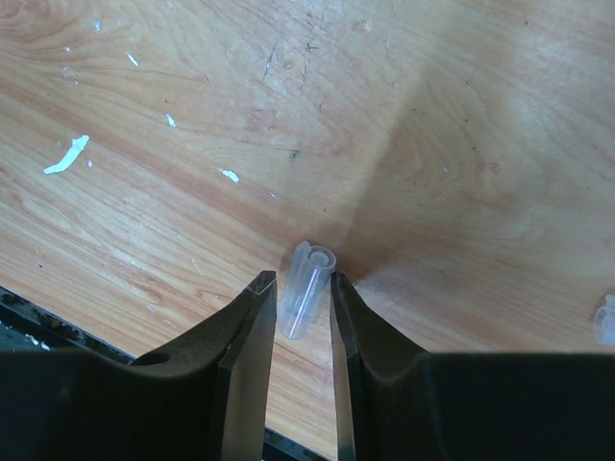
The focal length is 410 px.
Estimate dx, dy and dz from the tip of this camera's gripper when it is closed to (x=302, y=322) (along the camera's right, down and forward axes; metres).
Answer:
(-0.001, 0.017, 0.013)

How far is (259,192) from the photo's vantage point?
0.142 metres

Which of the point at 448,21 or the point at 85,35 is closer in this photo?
the point at 448,21

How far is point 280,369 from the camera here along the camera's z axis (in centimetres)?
19.1

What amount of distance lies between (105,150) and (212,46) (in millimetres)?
63

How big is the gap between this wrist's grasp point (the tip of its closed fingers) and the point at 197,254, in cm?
4.7

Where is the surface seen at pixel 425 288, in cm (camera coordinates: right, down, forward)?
(4.0, 2.0, 14.0)

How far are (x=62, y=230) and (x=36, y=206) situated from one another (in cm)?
1.5

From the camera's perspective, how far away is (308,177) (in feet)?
0.433

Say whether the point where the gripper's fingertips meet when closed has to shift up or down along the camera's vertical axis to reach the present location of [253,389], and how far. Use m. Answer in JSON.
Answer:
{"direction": "down", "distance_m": 0.018}

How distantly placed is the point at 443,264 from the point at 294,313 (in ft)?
0.198

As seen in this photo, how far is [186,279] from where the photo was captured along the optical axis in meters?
0.178

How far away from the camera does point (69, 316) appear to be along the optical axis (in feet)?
0.741

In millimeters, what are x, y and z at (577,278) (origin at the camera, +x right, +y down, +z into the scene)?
(81, 14, 120)

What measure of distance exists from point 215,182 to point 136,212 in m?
0.043

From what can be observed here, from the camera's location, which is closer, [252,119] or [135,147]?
[252,119]

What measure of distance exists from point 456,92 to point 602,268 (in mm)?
67

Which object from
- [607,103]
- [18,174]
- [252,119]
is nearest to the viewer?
[607,103]

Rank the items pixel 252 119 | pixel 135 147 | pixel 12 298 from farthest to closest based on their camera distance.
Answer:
pixel 12 298 → pixel 135 147 → pixel 252 119

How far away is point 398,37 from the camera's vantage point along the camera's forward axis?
0.102 meters

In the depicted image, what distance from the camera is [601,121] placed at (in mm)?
97

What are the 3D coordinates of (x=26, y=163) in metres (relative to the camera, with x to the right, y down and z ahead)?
(-0.116, -0.027, 0.172)

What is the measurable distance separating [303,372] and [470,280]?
9.0 centimetres

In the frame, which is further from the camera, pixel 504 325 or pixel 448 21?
pixel 504 325

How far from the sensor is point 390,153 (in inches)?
4.68

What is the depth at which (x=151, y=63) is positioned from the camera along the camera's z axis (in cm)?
12.9

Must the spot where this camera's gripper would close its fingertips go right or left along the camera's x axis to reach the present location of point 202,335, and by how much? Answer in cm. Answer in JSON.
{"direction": "left", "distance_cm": 2.1}
